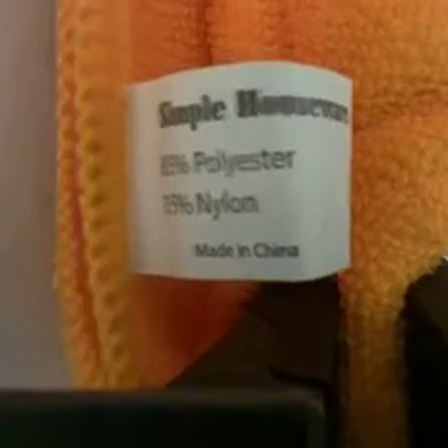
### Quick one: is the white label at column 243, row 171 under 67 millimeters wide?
yes

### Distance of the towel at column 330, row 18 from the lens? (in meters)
~0.087 meters

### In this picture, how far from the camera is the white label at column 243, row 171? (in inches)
~3.1 inches

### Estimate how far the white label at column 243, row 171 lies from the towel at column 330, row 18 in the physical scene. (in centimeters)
~2.5 centimeters

